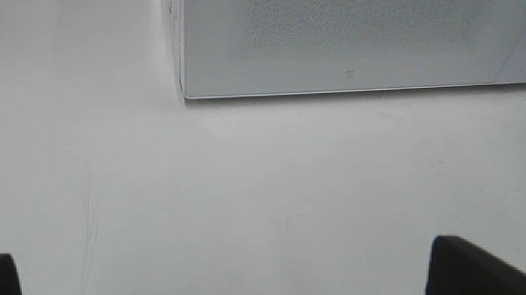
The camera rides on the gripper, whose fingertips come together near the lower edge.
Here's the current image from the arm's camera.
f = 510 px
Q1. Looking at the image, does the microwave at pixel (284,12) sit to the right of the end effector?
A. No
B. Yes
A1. B. Yes

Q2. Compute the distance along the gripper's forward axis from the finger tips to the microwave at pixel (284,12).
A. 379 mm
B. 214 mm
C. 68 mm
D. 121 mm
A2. A. 379 mm

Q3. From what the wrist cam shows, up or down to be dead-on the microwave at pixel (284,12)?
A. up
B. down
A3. A. up

